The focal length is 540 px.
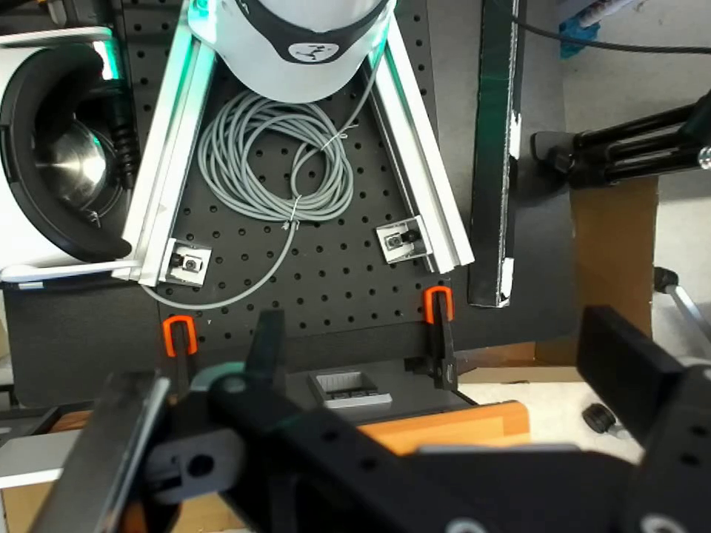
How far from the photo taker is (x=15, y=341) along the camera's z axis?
0.527m

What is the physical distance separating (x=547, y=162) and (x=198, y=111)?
376 mm

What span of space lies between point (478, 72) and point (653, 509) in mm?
590

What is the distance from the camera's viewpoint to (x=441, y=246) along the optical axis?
0.553m

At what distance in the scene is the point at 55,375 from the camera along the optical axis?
53.3cm

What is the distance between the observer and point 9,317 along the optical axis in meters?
0.526

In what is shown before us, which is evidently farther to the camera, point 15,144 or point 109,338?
point 109,338

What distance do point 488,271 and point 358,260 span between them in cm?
14.5

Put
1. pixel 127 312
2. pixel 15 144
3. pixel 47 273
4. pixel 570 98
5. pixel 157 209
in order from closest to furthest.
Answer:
pixel 15 144, pixel 47 273, pixel 157 209, pixel 127 312, pixel 570 98

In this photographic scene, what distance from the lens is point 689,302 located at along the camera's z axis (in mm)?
1327

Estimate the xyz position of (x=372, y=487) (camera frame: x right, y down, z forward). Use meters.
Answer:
(0.002, 0.032, 0.079)

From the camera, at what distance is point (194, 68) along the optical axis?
50.2 cm

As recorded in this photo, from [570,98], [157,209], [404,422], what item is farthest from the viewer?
[570,98]

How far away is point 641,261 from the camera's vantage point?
1.043 m

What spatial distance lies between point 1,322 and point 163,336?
0.841 meters

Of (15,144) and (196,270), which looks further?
(196,270)

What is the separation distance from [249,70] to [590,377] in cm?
36.6

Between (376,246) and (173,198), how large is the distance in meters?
0.210

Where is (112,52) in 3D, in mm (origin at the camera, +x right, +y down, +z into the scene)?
(-216, -191, 480)

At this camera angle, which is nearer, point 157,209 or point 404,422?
point 157,209

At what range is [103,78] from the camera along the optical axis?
1.574ft

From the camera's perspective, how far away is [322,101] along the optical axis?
55.5 cm

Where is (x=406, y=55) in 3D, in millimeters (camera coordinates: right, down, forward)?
(50, -208, 536)
